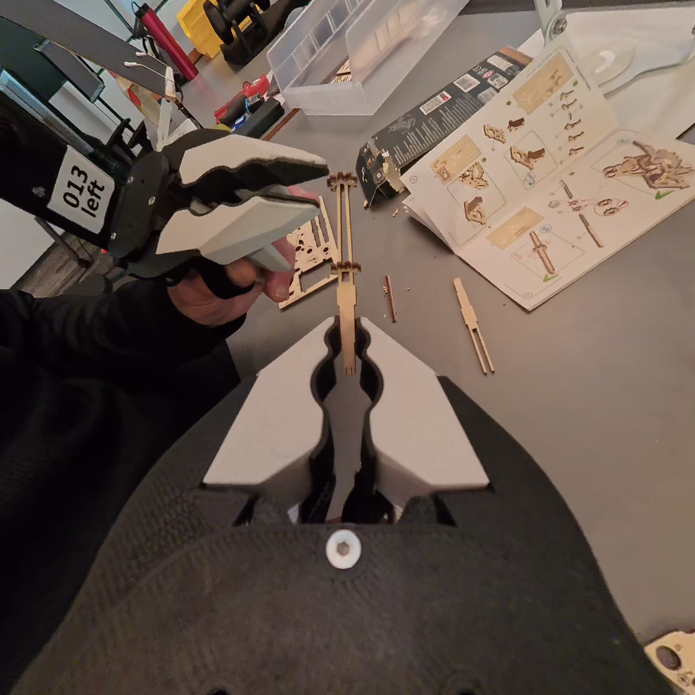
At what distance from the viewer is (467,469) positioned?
2.62 inches

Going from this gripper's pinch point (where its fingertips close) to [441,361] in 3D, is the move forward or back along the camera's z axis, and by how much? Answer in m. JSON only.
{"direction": "forward", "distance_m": 0.087}

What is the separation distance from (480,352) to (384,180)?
8.98 inches

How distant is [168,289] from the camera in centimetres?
23.3

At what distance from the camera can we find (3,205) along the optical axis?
3.157m

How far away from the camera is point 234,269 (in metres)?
0.173

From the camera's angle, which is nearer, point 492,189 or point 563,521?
point 563,521

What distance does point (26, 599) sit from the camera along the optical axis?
0.144m

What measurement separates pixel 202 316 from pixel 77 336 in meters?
0.150

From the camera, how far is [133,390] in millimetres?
296

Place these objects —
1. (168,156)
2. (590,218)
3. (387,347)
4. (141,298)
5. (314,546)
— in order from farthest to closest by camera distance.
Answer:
1. (141,298)
2. (590,218)
3. (168,156)
4. (387,347)
5. (314,546)

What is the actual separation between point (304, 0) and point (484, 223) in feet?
3.740

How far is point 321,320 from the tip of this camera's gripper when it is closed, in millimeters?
171

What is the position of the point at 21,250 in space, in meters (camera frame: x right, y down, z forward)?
(-3.977, -1.181, 3.557)

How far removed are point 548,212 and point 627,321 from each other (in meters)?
0.110

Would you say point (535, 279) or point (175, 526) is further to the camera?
point (535, 279)

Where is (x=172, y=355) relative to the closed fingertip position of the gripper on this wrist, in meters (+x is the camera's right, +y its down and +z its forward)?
(-0.177, 0.023, 0.142)

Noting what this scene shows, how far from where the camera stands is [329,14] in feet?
1.665

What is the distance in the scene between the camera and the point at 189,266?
0.159 meters

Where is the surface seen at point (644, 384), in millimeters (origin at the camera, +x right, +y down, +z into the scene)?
(178, 22, 175)

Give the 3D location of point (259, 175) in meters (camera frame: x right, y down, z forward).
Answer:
(-0.045, -0.087, 0.147)

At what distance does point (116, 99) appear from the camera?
3240mm

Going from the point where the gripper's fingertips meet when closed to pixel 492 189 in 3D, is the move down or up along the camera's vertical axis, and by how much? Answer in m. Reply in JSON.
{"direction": "up", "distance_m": 0.126}

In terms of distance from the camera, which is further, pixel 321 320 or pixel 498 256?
pixel 321 320

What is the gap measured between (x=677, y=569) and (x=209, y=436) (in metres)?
0.223

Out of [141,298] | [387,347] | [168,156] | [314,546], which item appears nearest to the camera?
[314,546]

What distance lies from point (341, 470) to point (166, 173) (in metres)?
0.239
